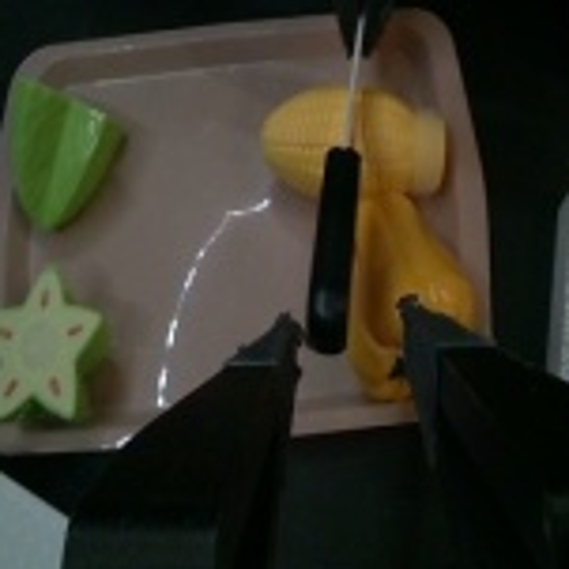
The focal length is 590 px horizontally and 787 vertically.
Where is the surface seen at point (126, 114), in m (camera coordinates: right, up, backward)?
(-0.076, 0.062, -0.289)

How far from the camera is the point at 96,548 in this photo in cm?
7.3

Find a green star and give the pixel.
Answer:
[35, 344]

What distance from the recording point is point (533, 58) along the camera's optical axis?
0.28 meters

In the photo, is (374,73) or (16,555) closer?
(16,555)

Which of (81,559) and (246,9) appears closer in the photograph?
(81,559)

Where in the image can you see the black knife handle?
(333,231)

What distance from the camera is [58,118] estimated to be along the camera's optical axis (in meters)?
0.25

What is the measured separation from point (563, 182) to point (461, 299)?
0.09 meters

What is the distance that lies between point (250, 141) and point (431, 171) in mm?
86

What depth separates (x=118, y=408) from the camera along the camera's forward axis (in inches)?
10.11

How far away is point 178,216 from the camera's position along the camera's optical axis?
274 mm

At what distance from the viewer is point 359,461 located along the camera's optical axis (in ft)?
0.80

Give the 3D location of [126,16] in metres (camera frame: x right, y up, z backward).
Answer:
(-0.081, 0.103, -0.304)

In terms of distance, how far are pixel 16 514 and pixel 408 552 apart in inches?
5.77

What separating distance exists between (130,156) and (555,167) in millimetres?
199

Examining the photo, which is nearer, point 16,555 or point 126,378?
point 16,555

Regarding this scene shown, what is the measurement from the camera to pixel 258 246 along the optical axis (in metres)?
0.27

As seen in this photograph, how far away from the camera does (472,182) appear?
0.26 metres

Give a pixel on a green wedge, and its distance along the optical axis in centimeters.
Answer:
(58,148), 25.6 centimeters
